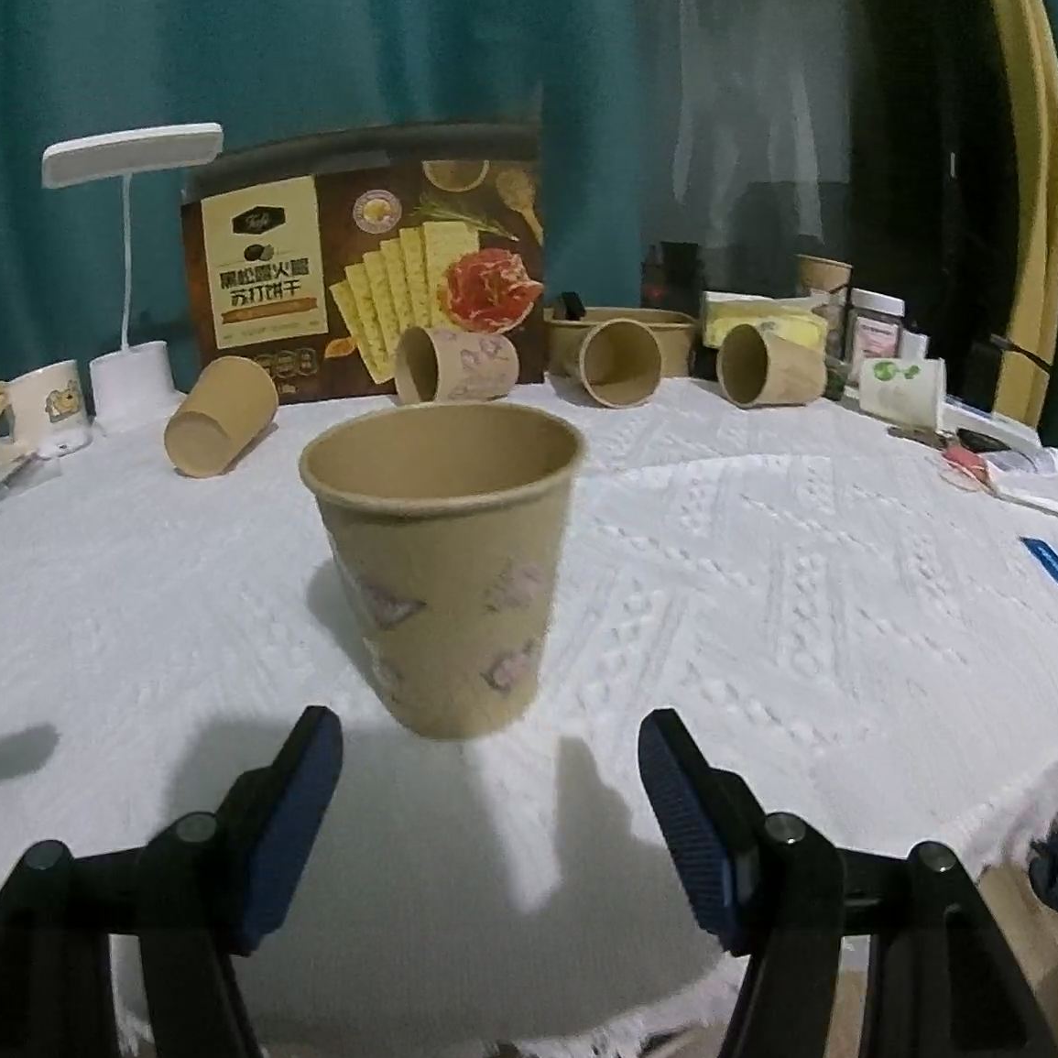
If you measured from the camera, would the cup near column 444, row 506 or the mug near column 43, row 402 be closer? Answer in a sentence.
In this photo, of the cup near column 444, row 506 and the mug near column 43, row 402, the one closer to the camera is the cup.

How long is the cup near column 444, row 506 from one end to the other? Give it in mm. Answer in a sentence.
Measured end to end, the cup near column 444, row 506 is approximately 97 mm.

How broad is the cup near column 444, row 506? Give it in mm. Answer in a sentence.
A gripper closing on the cup near column 444, row 506 needs an opening of about 57 mm.

